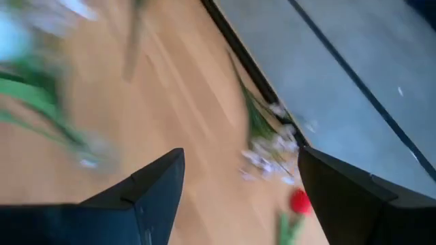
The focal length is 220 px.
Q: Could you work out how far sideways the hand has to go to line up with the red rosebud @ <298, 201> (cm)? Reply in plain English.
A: Best guess: 15cm to the right.
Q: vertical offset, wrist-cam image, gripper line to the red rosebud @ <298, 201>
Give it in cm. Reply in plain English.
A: Just 24cm down.
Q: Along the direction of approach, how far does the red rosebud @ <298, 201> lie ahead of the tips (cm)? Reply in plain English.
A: About 25cm along the axis.
